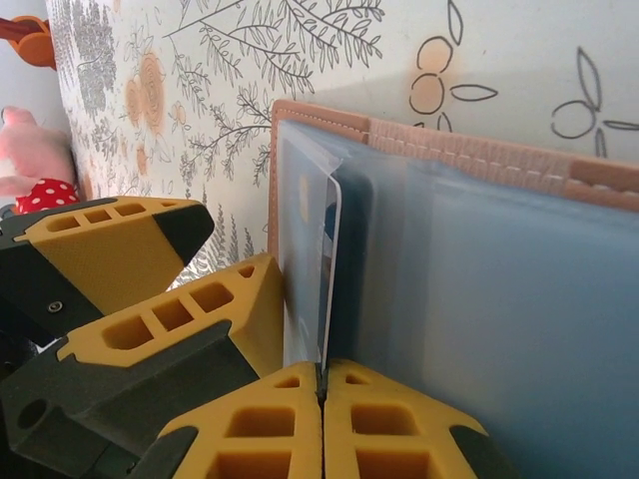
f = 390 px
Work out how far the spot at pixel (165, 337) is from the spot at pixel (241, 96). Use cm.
9.9 centimetres
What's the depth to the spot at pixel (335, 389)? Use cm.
7.5 centimetres
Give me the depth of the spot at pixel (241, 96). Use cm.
15.3 centimetres
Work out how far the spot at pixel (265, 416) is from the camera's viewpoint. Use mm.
71 millimetres
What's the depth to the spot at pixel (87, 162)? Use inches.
17.1 inches
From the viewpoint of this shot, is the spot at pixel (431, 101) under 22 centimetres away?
yes
